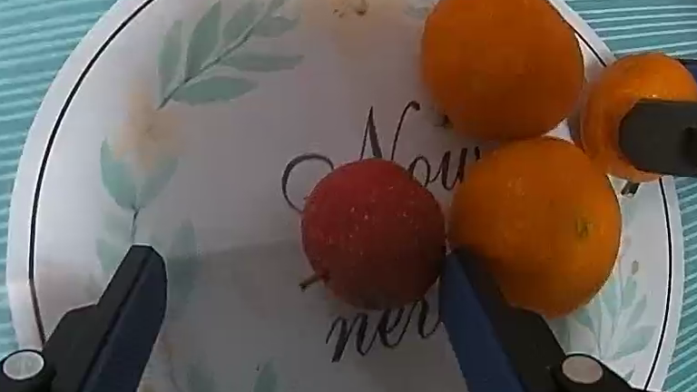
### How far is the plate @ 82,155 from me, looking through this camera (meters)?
0.139 meters

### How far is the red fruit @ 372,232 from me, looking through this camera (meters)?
0.113 meters

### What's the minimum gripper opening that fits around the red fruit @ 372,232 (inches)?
1.3 inches

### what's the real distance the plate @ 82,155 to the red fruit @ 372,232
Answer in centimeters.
7.8 centimeters

